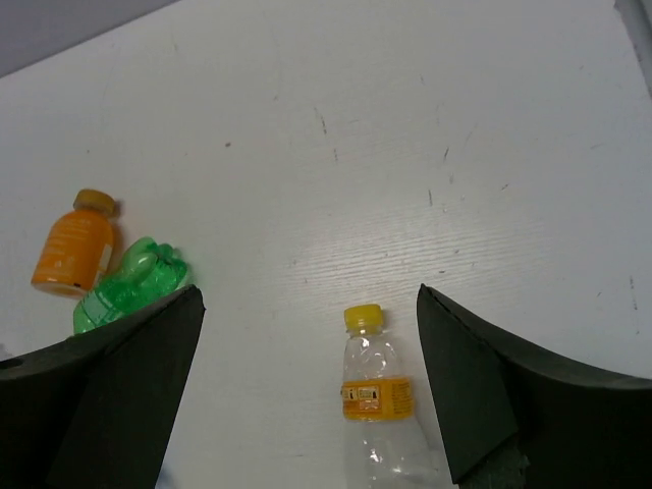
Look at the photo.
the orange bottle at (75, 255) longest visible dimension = 12.0 centimetres
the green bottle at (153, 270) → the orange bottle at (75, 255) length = 9.0 centimetres
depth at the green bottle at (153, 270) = 39.5 centimetres
